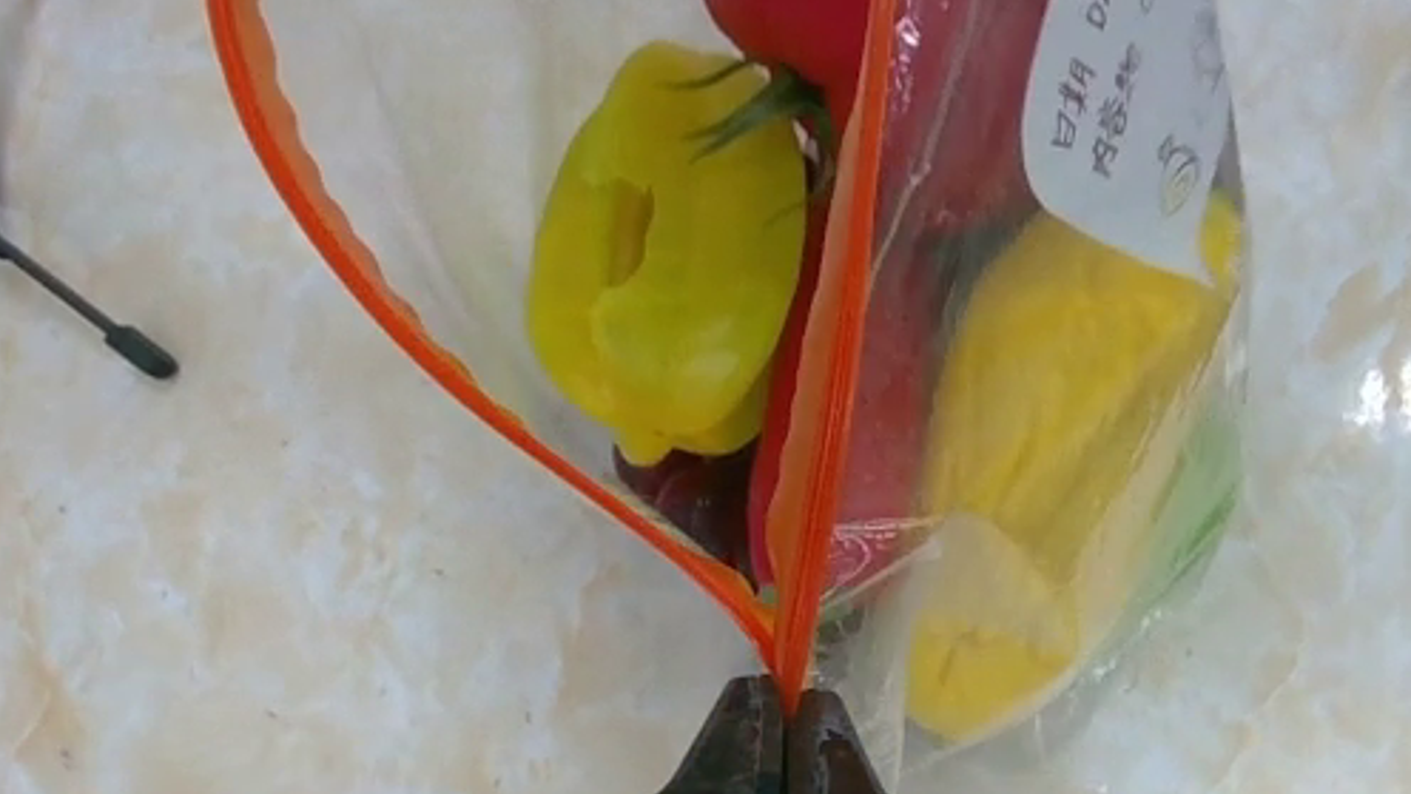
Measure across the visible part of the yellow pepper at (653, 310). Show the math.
True span ≈ 7.9 cm
Endpoints: (617, 451), (719, 54)
Apparent span = √((719 − 617)² + (451 − 54)²) = 410 px
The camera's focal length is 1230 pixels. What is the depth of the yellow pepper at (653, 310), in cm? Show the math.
Depth = focal length × true span ÷ apparent span = 1230 × 7.9 ÷ 410 = 23.7 cm
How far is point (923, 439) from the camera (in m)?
0.16
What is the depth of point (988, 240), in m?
0.16
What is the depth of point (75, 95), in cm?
45.3
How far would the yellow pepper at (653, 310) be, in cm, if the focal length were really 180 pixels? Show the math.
Depth = focal length × true span ÷ apparent span = 180 × 7.9 ÷ 410 = 3.5 cm
